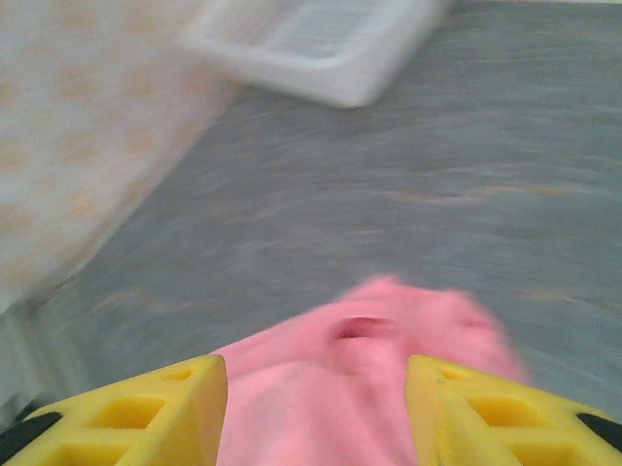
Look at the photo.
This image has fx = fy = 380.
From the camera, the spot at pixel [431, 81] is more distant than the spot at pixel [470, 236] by 5 inches.
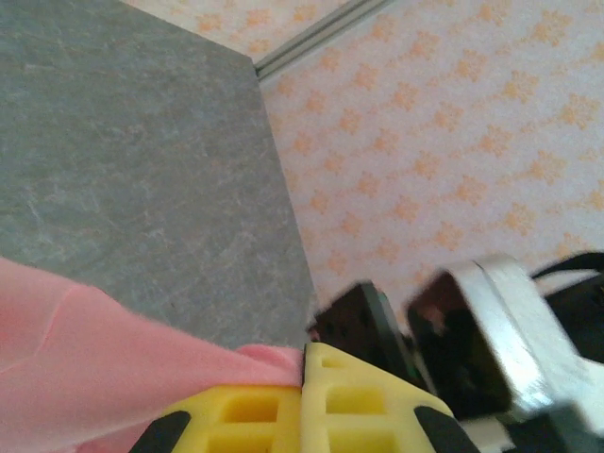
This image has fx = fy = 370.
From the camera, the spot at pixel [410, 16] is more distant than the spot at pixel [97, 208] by 10 inches.
